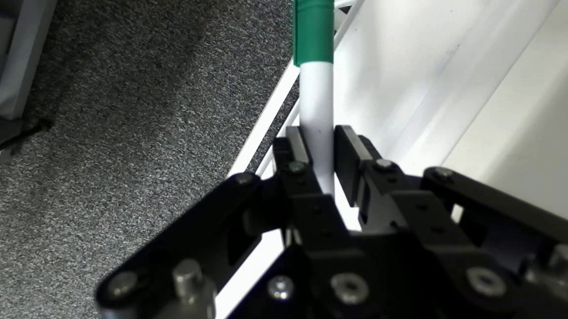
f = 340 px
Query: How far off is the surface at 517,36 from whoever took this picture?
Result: 0.199m
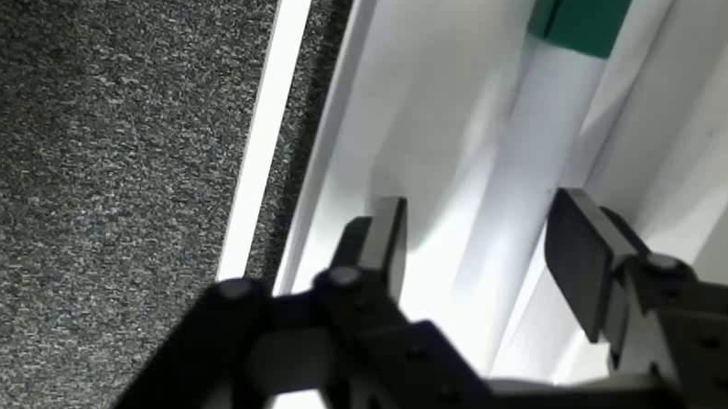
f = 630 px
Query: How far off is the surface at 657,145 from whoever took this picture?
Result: 0.145m
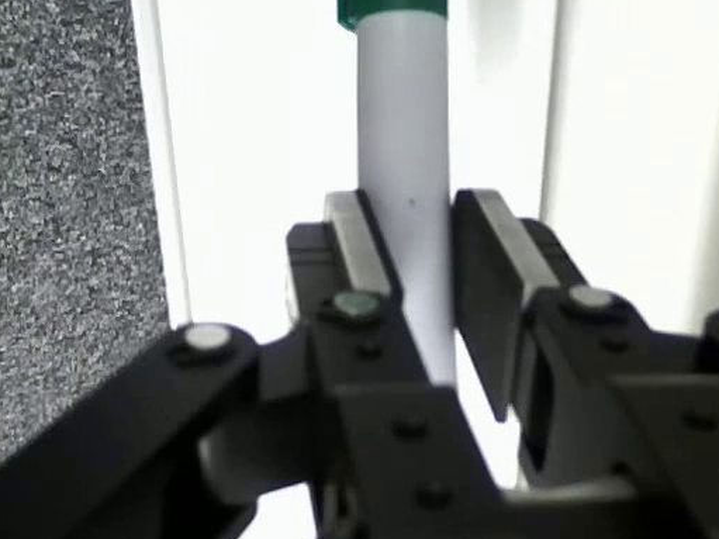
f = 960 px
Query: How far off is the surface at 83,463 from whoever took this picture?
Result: 0.102m
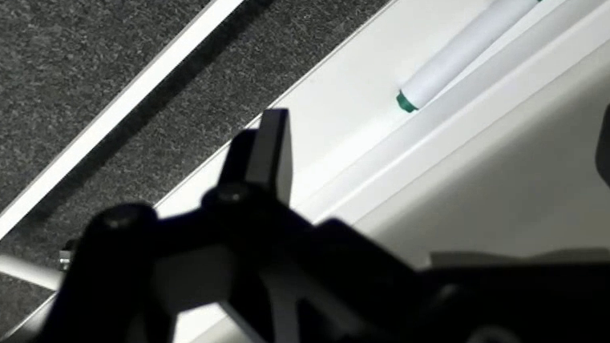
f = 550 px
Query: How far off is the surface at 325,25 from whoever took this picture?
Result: 1.027m
